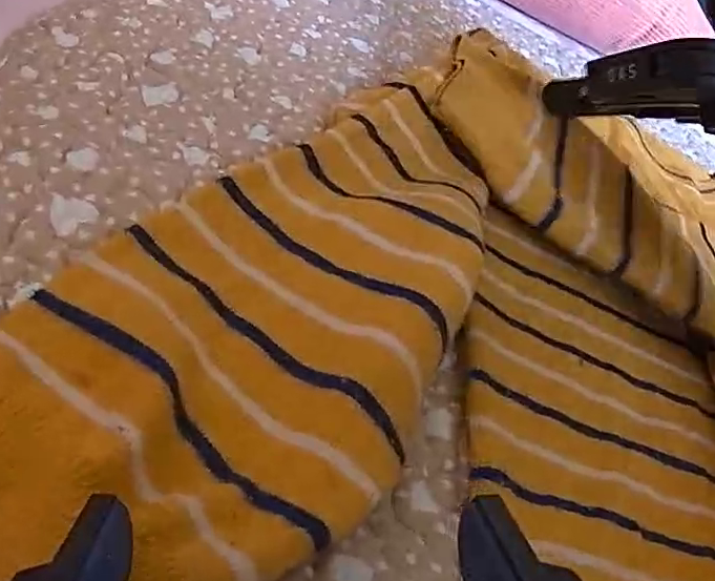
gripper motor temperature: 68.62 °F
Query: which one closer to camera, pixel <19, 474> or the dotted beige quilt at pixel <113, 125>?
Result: Pixel <19, 474>, I think.
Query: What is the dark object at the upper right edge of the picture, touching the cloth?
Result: Another robot gripper, it seems
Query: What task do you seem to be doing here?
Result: I seem to be handling or folding a striped piece of clothing.
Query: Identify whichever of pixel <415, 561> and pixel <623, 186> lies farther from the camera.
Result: Pixel <623, 186> is further.
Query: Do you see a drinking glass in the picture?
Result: No, there isn't one.
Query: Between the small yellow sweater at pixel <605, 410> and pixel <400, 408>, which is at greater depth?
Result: The small yellow sweater at pixel <605, 410> is farther.
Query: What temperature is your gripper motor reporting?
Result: My gripper motor is reporting 68.62 °F.
